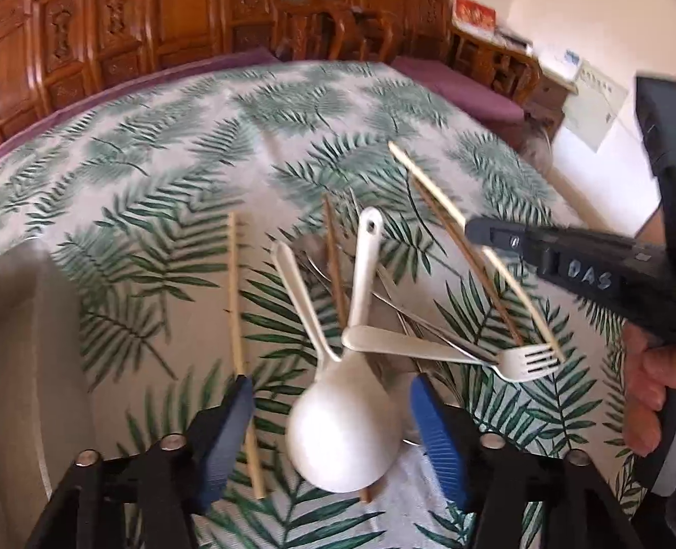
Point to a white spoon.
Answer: (x=344, y=438)
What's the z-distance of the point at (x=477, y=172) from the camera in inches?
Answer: about 13.0 in
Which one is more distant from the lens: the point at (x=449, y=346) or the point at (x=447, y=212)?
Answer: the point at (x=447, y=212)
